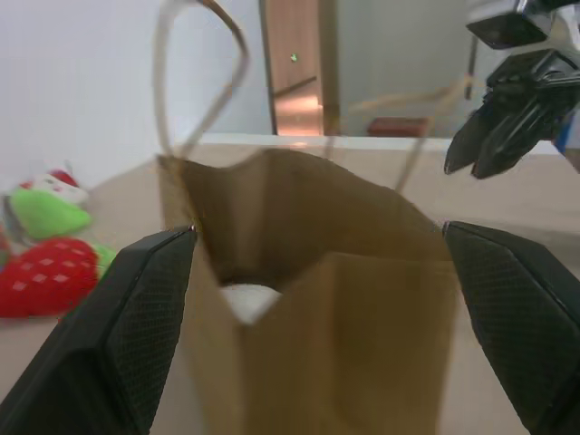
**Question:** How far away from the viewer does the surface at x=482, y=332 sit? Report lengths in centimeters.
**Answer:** 8.2

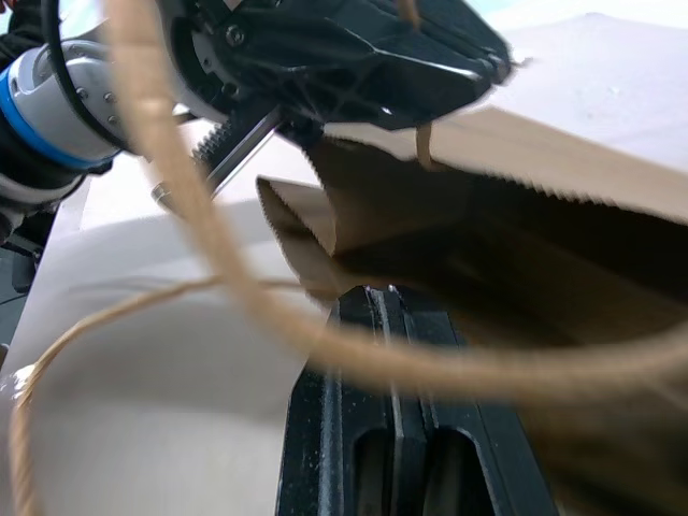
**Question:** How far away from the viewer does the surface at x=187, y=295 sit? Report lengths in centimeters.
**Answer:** 25.5

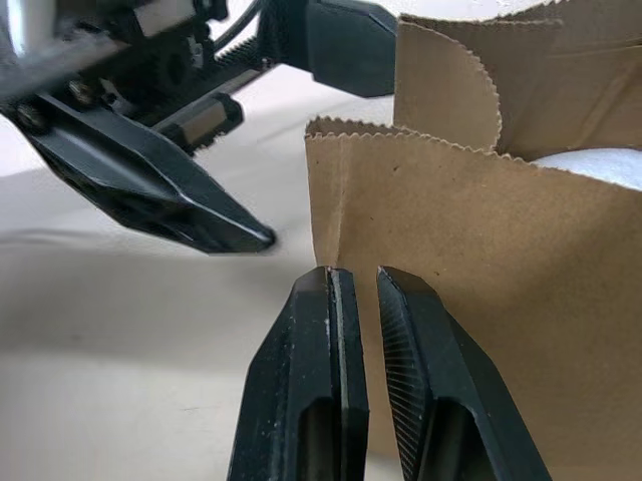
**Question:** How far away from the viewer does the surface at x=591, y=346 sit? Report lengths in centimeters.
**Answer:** 8.1

